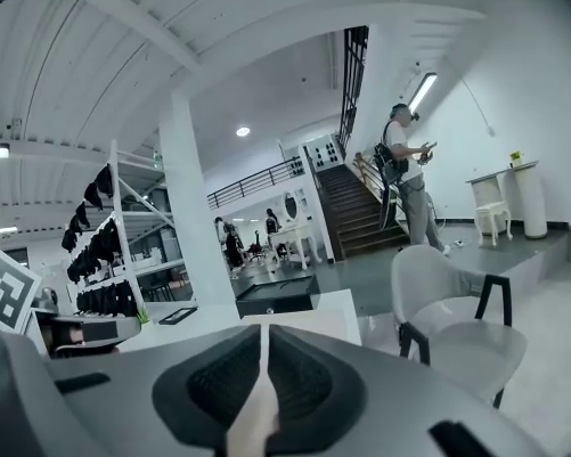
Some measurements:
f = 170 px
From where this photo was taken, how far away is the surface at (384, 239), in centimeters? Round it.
303 centimeters
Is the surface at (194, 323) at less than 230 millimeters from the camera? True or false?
false
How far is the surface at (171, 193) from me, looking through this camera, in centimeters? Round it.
126 centimeters
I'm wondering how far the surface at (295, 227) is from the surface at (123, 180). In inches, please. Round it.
103 inches
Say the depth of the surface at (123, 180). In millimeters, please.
1160 millimeters
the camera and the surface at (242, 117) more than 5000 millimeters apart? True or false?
true
